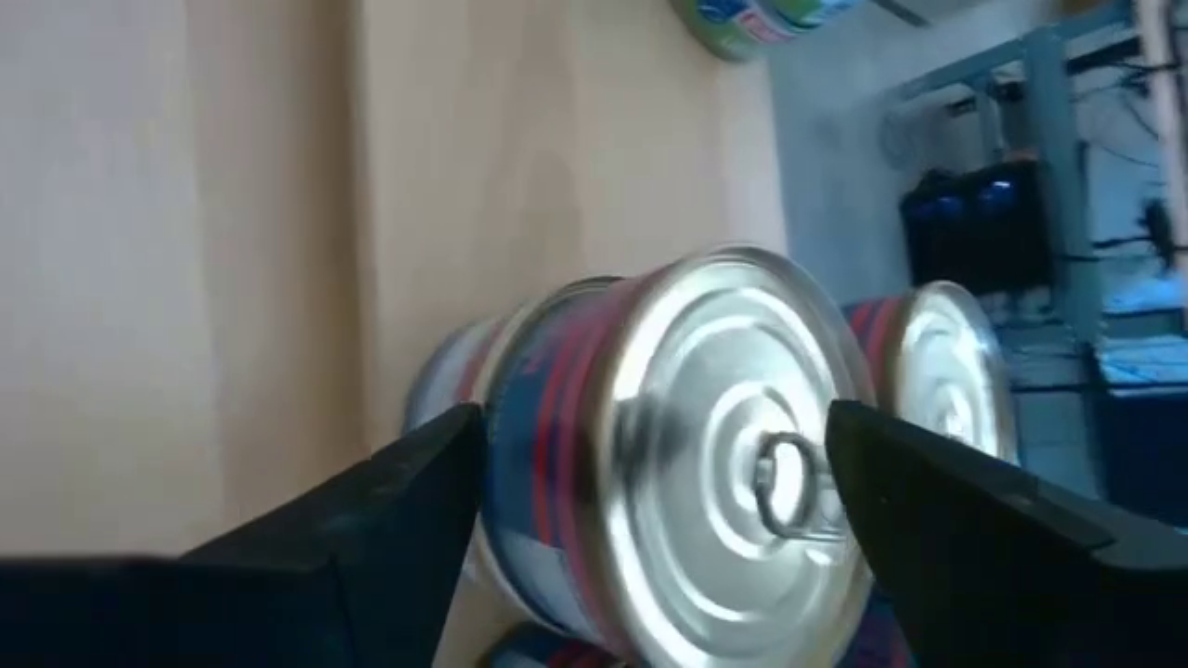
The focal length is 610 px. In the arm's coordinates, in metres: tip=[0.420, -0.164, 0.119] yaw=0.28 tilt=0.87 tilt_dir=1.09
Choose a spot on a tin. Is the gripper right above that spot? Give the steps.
Tin: pixel (724, 30)
Going straight down, the gripper lands at: (655, 438)
Error right in the image ~ 0.108 m
Error up in the image ~ 0.183 m
Image right, in the arm's axes = (cos(yaw), sin(yaw)) = (cos(0.28), sin(0.28)) = (0.961, 0.276)
Image up, in the arm's axes = (-sin(yaw), cos(yaw)) = (-0.276, 0.961)
Move = error right * image right + error up * image up = 0.108 * (0.961, 0.276) + 0.183 * (-0.276, 0.961) = (0.053, 0.206) m
Target = tip + move = (0.420, -0.164) + (0.053, 0.206) = (0.473, 0.042) m
Distance to move = sqrt(0.053**2 + 0.206**2) = 0.213 m
Lined up (within 0.02 m)? 0.213 >= 0.02, so no
